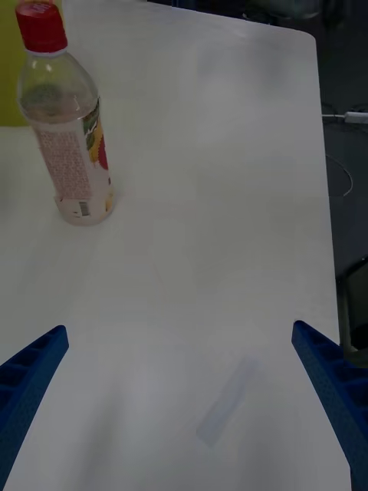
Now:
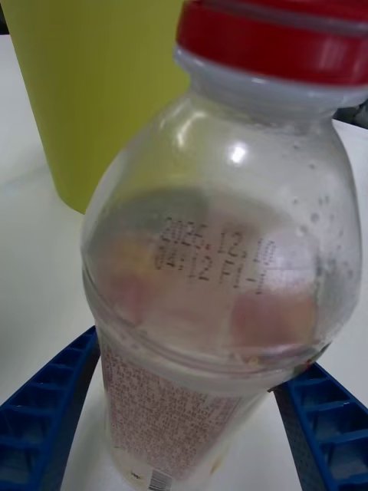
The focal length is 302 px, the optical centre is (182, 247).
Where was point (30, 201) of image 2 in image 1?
out of view
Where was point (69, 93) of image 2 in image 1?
out of view
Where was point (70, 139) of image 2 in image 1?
out of view
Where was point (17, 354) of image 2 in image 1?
out of view
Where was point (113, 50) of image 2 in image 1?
out of view
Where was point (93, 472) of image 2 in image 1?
[54, 225]
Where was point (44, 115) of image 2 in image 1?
out of view
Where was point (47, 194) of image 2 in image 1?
out of view
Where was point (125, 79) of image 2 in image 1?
out of view
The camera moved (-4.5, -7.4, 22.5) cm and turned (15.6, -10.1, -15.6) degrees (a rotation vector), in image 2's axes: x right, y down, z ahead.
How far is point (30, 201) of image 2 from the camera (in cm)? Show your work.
In image 1: out of view, so can't triangulate
Depth ≈ 31.1 cm
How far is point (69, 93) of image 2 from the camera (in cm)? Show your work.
In image 1: out of view, so can't triangulate
Depth ≈ 21.9 cm
